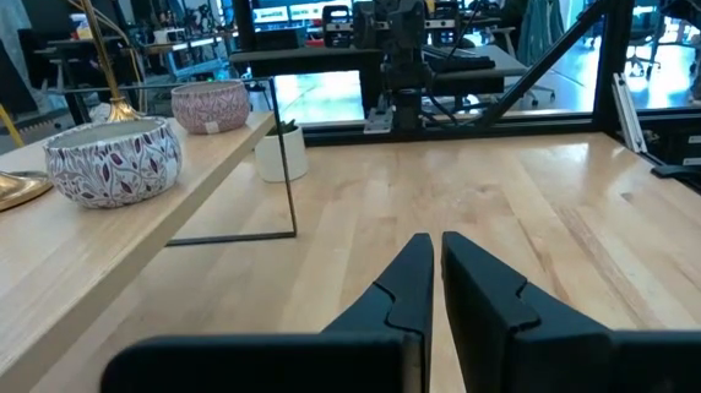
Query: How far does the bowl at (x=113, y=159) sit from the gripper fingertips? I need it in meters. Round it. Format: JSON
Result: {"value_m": 0.18}
